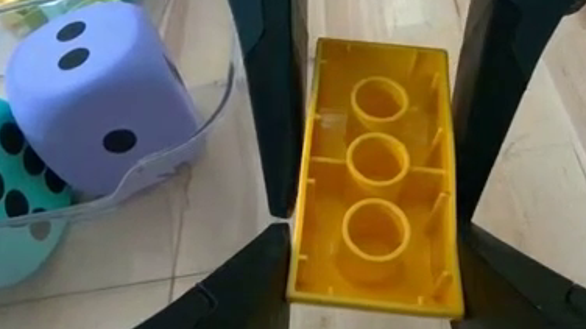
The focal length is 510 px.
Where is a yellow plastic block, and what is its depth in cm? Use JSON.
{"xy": [374, 226], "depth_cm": 10.0}
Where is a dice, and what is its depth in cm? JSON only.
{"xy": [102, 103], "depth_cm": 25.3}
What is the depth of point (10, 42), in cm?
43.8
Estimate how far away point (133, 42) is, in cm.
25.9
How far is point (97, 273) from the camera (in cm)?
27.5
